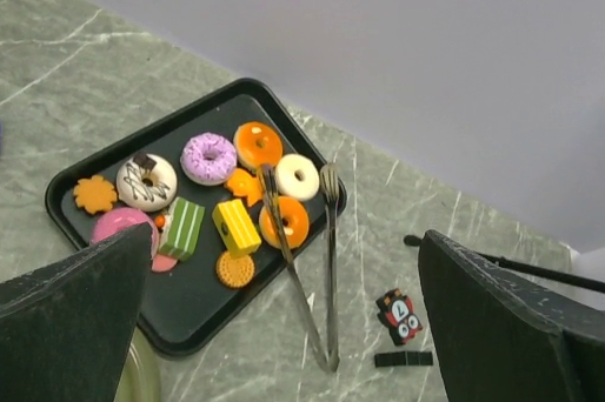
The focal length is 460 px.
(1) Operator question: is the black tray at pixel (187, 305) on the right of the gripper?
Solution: No.
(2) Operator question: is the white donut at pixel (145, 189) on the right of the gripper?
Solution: No.
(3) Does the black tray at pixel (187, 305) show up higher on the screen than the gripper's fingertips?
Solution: No.
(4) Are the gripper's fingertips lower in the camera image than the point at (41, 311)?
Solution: No.
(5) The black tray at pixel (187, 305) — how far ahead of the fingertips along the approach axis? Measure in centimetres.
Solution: Roughly 14.3 cm.
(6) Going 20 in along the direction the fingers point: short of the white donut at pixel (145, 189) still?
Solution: No.
